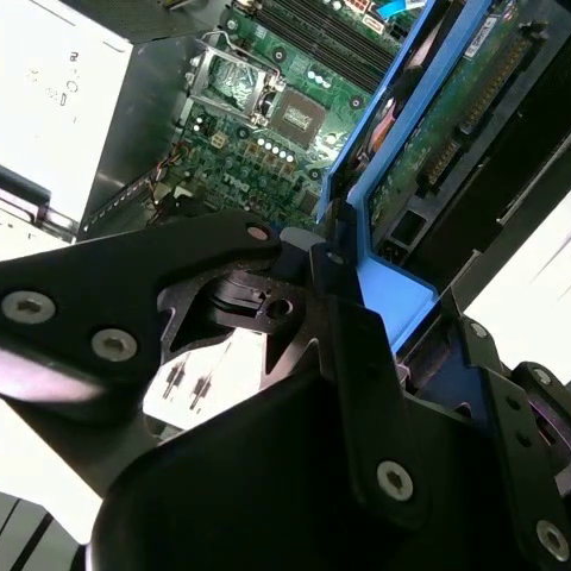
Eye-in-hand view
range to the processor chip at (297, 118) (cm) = 41.5
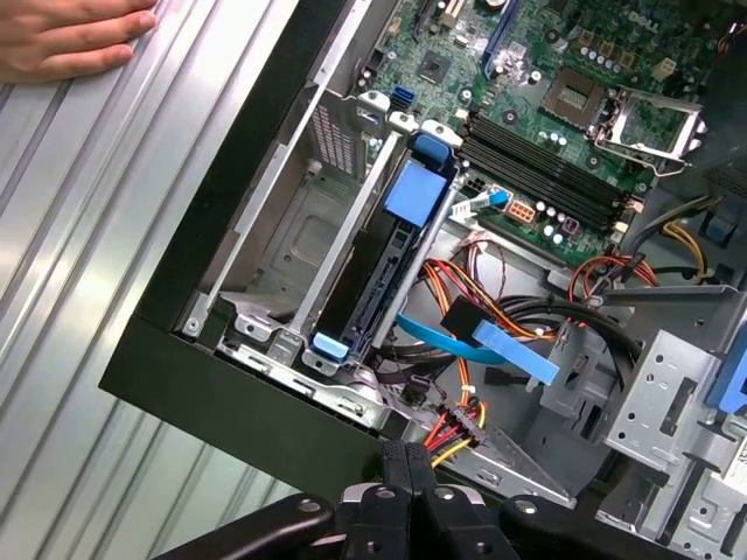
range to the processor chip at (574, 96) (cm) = 36.5
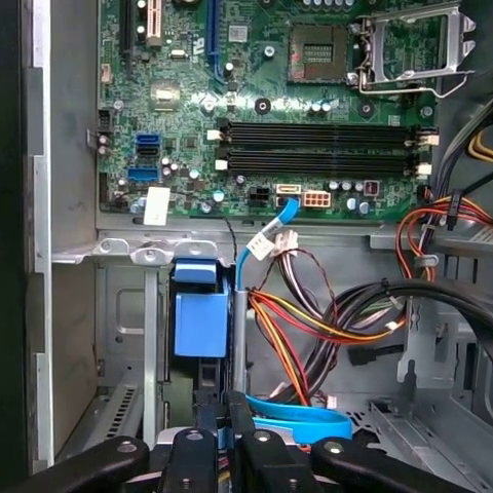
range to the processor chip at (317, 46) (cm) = 28.9
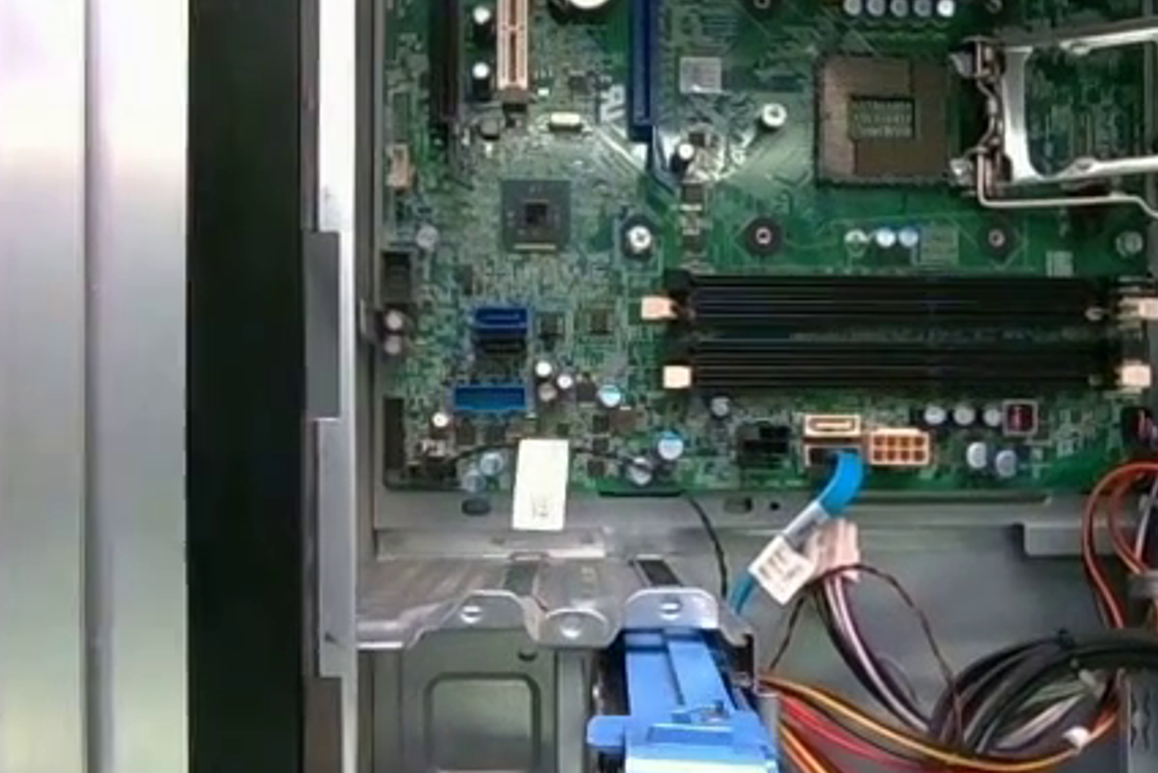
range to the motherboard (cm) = 33.8
